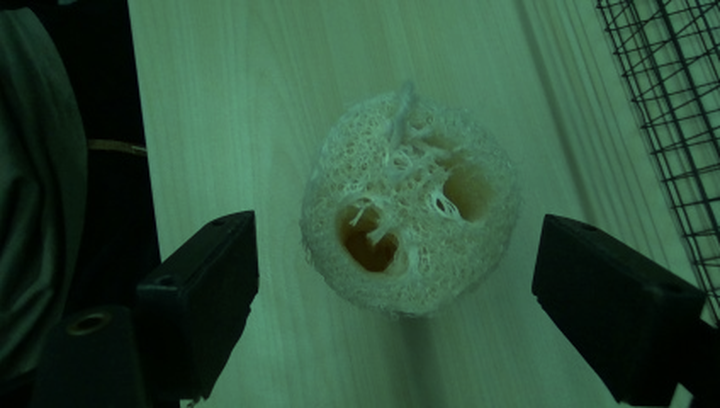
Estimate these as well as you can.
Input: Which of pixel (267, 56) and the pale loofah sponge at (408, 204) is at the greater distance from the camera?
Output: It's pixel (267, 56).
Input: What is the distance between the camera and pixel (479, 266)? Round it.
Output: The depth is 10 centimetres.
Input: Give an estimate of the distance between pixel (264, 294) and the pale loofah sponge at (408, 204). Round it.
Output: Looks like 11 centimetres.
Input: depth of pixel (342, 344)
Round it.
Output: Somewhere near 17 centimetres.
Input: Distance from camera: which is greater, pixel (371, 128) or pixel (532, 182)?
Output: Pixel (532, 182) is further away.
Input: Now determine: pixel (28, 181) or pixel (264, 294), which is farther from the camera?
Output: Probably pixel (28, 181).
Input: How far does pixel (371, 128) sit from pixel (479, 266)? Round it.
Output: About 5 centimetres apart.
